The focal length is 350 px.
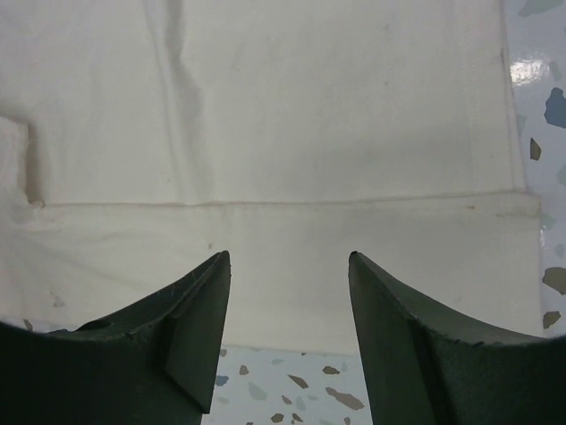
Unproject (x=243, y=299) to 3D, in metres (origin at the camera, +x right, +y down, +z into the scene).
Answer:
(-0.032, 0.071, 0.287)

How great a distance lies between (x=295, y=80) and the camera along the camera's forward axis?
0.233 m

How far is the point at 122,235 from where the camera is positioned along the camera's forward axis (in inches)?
12.54

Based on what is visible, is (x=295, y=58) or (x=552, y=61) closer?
(x=552, y=61)

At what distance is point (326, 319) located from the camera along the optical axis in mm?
264

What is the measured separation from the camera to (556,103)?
186mm

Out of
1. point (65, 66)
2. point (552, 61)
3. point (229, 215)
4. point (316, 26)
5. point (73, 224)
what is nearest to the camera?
point (552, 61)

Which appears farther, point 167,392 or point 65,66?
point 65,66

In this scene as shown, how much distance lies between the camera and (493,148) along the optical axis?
20.1cm

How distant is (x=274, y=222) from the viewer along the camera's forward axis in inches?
10.31

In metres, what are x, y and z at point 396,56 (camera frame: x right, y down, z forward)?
(0.068, -0.093, 0.209)

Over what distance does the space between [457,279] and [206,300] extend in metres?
0.180

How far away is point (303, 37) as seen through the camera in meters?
0.225

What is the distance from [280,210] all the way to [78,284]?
0.238 m

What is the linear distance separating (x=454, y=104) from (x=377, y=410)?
0.176 meters

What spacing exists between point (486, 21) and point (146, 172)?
0.258 meters

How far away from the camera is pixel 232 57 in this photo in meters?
0.245

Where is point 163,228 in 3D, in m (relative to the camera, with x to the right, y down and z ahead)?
(-0.102, 0.014, 0.300)

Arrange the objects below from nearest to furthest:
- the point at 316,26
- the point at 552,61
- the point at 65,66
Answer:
the point at 552,61 → the point at 316,26 → the point at 65,66

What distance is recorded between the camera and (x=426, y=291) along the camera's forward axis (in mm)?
233

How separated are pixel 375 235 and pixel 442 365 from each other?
0.185 meters

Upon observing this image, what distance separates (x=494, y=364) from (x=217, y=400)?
0.329 meters
